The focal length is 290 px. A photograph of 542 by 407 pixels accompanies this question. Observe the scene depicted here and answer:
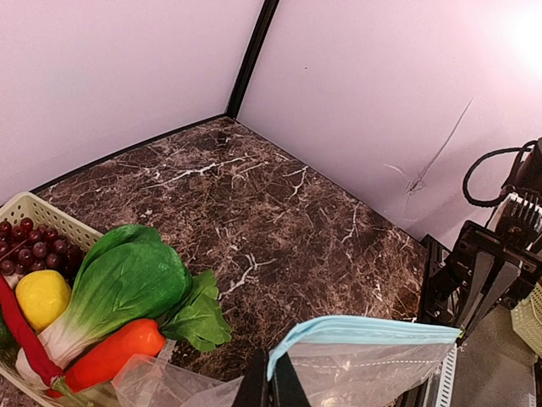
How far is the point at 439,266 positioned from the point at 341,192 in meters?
0.333

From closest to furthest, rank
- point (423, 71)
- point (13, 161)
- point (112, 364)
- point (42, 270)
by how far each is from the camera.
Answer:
point (112, 364) < point (42, 270) < point (13, 161) < point (423, 71)

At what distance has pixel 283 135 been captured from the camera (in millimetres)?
882

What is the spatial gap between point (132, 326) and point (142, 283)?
43 mm

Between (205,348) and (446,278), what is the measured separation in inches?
21.62

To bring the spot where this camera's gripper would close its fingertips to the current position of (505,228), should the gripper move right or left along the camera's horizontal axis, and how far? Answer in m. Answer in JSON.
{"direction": "right", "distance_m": 0.196}

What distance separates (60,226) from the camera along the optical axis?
1.081ft

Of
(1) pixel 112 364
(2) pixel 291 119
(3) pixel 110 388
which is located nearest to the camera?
(1) pixel 112 364

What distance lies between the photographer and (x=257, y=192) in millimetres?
631

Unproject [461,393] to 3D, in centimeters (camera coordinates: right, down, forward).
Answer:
(38.5, 36.6, 38.8)

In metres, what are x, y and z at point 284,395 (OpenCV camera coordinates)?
(0.005, 0.048, 0.063)

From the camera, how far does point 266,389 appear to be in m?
0.068

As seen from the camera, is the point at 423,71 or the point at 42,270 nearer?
the point at 42,270

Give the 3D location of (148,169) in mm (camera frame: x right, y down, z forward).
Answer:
(-238, -74, 568)

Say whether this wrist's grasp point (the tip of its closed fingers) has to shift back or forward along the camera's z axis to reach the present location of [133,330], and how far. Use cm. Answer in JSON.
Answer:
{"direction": "forward", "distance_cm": 14.7}

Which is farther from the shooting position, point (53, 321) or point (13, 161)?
point (13, 161)

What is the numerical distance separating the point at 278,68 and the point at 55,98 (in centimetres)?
61.4

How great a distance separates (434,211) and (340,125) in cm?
36.5

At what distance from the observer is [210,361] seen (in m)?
0.338

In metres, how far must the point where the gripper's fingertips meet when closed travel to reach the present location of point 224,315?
0.327

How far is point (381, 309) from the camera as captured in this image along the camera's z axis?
0.499m

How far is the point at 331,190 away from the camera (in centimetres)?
74.4

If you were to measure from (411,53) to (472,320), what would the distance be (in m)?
0.645

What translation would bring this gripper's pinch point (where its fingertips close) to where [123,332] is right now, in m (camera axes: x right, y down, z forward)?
(-0.137, 0.069, 0.146)

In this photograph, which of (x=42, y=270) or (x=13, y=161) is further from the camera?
(x=13, y=161)

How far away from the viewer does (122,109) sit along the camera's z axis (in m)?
0.541

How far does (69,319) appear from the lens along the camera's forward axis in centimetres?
23.2
